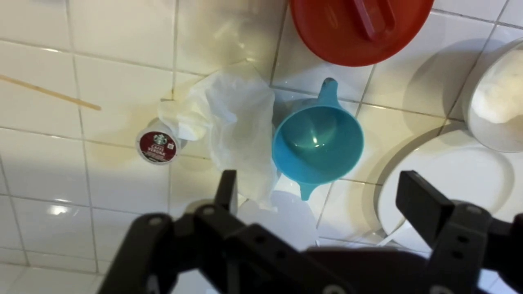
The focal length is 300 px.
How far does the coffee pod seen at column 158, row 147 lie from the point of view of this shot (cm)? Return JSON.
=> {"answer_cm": 33.6}
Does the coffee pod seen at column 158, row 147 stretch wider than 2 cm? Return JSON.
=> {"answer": true}
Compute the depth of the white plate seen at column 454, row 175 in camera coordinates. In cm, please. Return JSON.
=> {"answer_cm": 40.0}
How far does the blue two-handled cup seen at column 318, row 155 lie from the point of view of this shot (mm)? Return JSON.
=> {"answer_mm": 372}
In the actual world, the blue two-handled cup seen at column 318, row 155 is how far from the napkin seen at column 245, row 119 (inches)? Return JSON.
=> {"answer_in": 4.0}
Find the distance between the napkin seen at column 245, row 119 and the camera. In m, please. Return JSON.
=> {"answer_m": 0.371}
